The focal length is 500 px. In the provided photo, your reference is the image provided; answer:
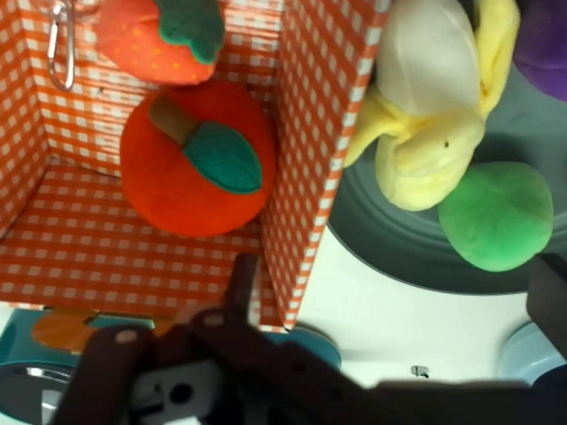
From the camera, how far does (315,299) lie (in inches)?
16.51

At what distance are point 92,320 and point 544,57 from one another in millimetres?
244

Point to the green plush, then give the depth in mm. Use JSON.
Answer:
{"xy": [497, 216], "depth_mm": 270}

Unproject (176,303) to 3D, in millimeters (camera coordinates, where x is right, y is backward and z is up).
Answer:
(-57, -270, -49)

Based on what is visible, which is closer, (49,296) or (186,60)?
(186,60)

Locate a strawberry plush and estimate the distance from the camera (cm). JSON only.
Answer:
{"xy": [157, 28], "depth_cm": 20.2}

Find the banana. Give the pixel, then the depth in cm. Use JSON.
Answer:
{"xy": [428, 62], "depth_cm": 21.1}

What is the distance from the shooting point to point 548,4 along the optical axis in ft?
0.67

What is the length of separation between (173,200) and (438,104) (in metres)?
0.13

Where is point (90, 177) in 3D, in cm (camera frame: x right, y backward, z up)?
(-11.6, -30.5, 2.1)

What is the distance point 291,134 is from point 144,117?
0.225ft

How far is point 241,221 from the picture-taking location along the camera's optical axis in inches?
9.87

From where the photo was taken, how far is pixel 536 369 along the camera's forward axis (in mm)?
402

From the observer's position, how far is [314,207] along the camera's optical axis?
21.2 cm

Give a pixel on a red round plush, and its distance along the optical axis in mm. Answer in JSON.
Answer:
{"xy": [199, 163], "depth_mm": 224}

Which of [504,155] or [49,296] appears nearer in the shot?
[49,296]

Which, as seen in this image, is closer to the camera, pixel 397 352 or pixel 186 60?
pixel 186 60

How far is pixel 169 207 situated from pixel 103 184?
92mm

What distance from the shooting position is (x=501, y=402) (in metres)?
0.09

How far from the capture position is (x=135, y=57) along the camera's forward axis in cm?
21.2

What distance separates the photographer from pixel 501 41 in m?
0.21
